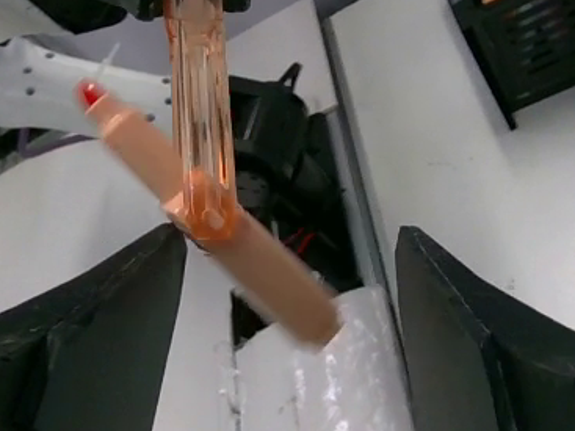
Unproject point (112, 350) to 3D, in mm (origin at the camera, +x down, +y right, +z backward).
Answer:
(21, -28, -102)

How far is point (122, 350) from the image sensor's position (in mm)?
108

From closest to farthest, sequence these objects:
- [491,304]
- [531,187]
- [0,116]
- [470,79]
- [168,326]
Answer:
[491,304]
[168,326]
[531,187]
[0,116]
[470,79]

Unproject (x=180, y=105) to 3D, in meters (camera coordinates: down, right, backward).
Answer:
(-0.024, -0.023, -0.132)

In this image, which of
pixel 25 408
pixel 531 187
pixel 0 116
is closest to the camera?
pixel 25 408

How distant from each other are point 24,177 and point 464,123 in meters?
0.650

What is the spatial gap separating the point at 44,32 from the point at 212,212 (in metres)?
0.298

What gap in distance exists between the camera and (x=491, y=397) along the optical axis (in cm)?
7.0

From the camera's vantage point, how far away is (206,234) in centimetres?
13.4

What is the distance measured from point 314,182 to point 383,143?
89 millimetres

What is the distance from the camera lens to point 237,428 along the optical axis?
52.1cm

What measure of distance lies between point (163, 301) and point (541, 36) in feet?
1.303

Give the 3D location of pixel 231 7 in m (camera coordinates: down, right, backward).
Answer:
(-0.049, -0.013, -0.142)

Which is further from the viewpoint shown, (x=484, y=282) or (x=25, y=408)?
(x=484, y=282)

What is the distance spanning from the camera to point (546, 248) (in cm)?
44.2

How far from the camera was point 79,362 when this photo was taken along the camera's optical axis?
0.089 m

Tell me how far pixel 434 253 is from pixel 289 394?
15.89 inches

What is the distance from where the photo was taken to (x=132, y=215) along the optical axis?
2.369ft

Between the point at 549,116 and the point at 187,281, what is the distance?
37.3 centimetres

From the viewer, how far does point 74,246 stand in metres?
0.752

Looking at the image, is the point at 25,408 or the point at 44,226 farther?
the point at 44,226

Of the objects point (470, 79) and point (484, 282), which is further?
point (470, 79)

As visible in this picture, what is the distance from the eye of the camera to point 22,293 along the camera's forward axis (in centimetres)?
76.2
